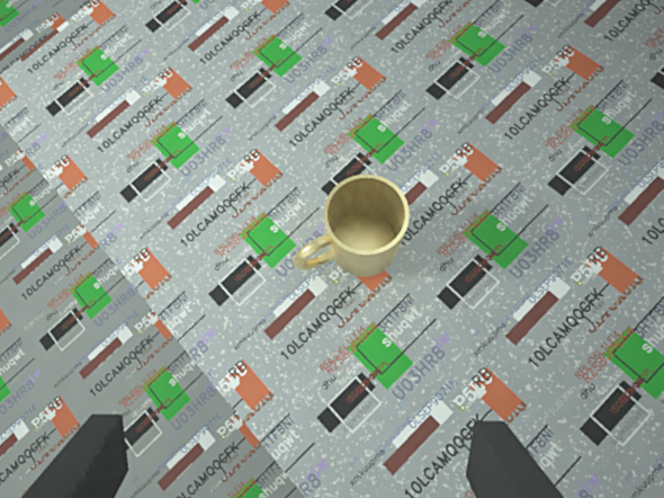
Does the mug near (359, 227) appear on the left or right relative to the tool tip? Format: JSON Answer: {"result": "right"}
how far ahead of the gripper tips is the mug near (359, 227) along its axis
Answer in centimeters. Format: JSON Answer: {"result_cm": 34.0}
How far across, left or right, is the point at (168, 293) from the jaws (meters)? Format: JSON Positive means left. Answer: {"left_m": 0.137}
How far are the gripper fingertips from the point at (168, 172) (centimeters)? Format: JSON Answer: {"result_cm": 42.8}
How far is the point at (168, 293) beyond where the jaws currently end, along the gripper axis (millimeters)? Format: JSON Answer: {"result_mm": 330}
